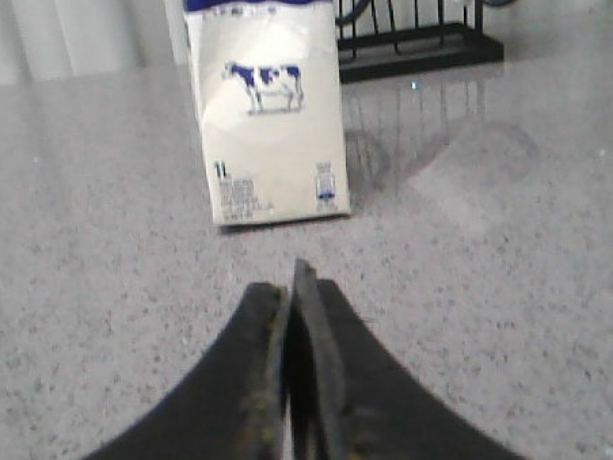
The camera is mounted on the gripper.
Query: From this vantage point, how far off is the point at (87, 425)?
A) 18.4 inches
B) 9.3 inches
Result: B) 9.3 inches
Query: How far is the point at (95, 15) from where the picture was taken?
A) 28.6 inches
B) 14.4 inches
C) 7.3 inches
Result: A) 28.6 inches
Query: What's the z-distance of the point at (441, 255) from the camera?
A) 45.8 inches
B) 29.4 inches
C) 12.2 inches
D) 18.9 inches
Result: C) 12.2 inches
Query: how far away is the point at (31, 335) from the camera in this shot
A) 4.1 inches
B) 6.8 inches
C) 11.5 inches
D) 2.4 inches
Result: C) 11.5 inches
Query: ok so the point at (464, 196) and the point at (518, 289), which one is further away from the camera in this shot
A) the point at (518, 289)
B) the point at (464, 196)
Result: B) the point at (464, 196)
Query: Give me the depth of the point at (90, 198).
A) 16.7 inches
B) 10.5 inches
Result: A) 16.7 inches
